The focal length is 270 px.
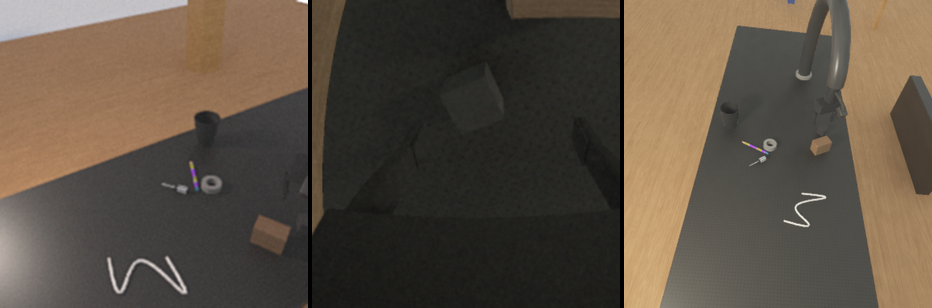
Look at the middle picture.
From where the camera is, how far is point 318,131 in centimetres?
122.6

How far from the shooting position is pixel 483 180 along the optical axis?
27.7cm

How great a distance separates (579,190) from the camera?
0.279 meters

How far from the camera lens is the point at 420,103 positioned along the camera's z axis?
22.9 centimetres

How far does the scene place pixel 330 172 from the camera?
29.3cm

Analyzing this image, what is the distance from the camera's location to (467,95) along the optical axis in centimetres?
18.3

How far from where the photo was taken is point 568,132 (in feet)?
0.770
